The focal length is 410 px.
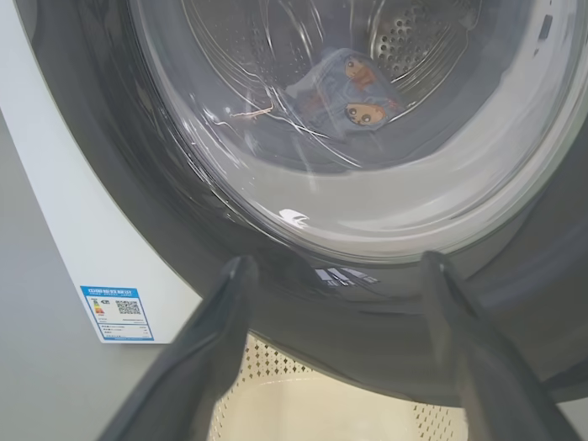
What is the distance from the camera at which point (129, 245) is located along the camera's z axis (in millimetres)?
465

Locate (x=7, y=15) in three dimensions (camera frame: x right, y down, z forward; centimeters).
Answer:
(-22.7, -16.2, 33.3)

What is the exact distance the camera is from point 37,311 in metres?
0.66

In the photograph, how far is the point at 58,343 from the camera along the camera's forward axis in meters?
0.61

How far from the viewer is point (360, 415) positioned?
0.52 metres

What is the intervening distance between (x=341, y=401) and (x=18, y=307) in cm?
49.9

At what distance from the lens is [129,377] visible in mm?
568

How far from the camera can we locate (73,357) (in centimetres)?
59.4

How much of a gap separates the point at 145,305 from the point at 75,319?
181 millimetres

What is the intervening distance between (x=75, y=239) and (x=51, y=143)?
11.7cm

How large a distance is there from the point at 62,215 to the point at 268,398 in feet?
1.07

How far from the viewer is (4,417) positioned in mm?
529

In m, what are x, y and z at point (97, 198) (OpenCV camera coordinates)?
(-0.192, -0.022, 0.426)

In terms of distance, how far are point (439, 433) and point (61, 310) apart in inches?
21.91

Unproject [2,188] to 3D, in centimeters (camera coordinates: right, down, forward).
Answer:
(-58.7, -6.5, 88.4)

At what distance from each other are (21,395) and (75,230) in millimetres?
251

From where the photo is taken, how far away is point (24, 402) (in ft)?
1.79

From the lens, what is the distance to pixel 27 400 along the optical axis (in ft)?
1.79
